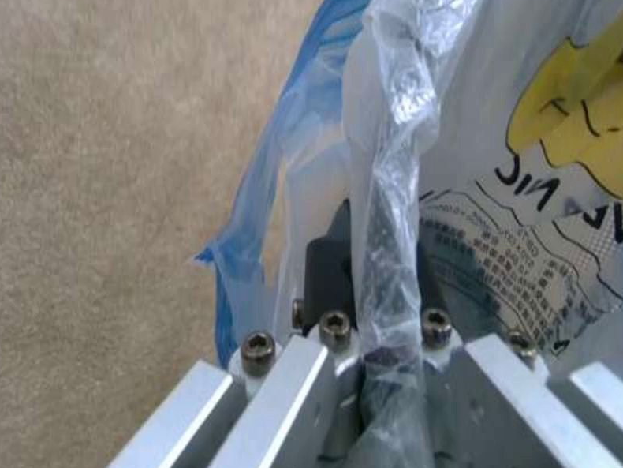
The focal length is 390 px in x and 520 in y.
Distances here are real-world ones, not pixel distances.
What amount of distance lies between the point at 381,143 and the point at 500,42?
113 mm

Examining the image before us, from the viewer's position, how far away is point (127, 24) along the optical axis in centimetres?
46.9

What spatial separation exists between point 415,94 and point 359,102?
20 millimetres

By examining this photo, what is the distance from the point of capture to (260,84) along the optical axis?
0.51 m

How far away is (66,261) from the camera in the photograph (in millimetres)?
372

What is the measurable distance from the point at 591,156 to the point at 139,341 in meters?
0.39

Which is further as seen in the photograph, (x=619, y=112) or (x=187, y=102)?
(x=187, y=102)

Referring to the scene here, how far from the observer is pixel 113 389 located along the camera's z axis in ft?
1.20

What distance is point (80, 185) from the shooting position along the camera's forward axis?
1.285ft

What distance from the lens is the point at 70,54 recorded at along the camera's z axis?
43.2cm

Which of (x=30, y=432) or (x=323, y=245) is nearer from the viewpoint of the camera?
(x=323, y=245)

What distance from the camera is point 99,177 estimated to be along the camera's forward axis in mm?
400

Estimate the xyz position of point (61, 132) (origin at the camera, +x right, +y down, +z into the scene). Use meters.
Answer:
(-0.260, -0.079, 0.401)

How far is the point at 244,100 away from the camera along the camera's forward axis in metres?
0.49

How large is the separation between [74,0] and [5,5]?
67mm

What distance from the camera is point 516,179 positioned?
23.8cm

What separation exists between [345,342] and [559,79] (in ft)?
0.59

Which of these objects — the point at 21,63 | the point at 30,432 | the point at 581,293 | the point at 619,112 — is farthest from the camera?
the point at 21,63

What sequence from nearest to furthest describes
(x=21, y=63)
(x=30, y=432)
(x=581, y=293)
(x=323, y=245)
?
1. (x=323, y=245)
2. (x=581, y=293)
3. (x=30, y=432)
4. (x=21, y=63)

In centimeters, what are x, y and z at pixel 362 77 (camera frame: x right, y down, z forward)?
(1.7, -4.0, 12.8)

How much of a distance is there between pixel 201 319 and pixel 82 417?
12.3cm

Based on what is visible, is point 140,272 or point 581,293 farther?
point 140,272

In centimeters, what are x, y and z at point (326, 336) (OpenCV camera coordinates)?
(0.4, 2.0, 10.1)
